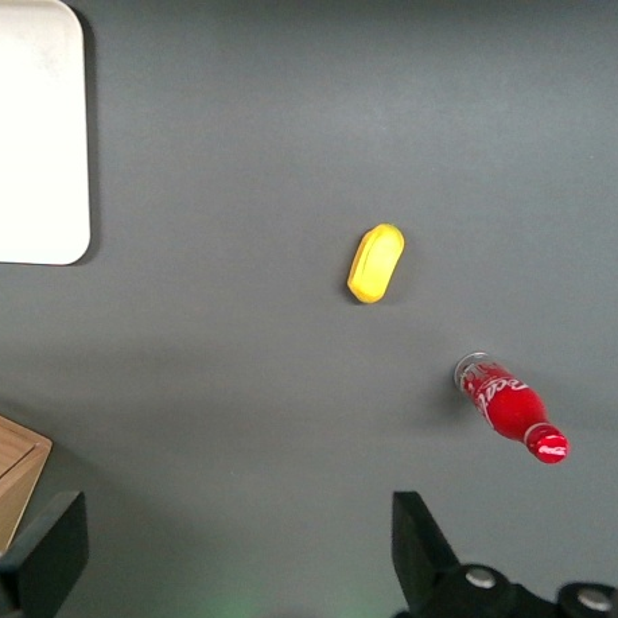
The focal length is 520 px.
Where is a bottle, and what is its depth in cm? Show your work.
Position in the image: (509, 404)
Edges: (493, 427), (531, 389)
Size in pixels = √((531 - 493)² + (427 - 389)²) = 54 px
Physical size ≈ 5.0 cm
Distance = focal length × physical size / size in pixels = 520 × 5.0 / 54 = 48.1 cm
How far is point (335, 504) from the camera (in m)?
0.633
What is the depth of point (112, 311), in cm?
58.9
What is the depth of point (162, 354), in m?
0.598
